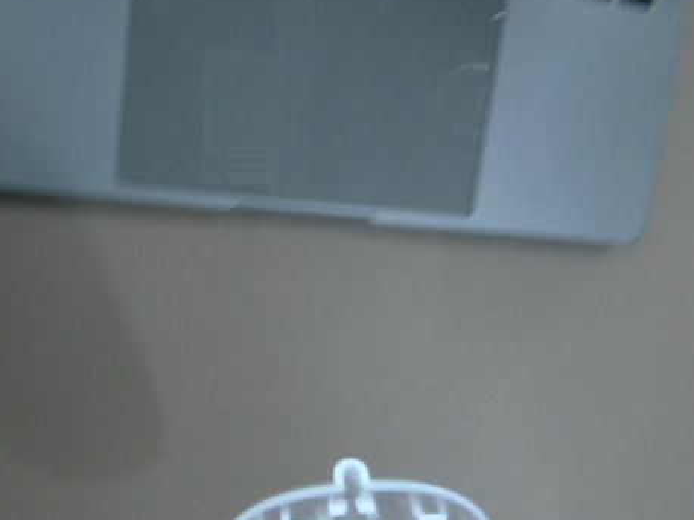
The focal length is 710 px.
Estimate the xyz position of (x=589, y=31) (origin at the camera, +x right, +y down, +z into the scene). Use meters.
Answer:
(0.096, -0.091, 0.290)

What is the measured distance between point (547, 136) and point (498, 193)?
0.031m

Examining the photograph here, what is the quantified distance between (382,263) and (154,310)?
0.297 feet

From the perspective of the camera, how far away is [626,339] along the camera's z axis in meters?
0.329

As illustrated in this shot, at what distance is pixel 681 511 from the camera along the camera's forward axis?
358mm

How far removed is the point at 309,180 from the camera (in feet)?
0.854

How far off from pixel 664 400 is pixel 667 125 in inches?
5.04

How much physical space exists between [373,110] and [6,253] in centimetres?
13.9

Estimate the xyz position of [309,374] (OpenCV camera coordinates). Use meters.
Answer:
(-0.015, 0.045, 0.277)

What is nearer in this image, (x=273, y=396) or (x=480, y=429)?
(x=273, y=396)

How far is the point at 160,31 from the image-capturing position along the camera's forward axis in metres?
0.234

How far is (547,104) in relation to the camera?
28.9 centimetres

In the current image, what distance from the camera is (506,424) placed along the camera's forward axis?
1.032 feet

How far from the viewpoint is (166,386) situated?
25.7cm

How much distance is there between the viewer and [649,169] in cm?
31.1

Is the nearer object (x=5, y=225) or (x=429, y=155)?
(x=5, y=225)

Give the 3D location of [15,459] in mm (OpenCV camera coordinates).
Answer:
(-117, 71, 243)

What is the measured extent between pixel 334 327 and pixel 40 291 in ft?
0.360

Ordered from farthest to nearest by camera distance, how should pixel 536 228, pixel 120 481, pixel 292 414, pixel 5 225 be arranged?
pixel 536 228 > pixel 292 414 > pixel 120 481 > pixel 5 225

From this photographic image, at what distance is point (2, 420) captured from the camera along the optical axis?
0.785 feet

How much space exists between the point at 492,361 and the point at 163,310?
0.142 m

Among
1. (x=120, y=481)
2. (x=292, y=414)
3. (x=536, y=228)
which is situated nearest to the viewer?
(x=120, y=481)

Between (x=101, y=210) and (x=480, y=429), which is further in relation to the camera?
(x=480, y=429)
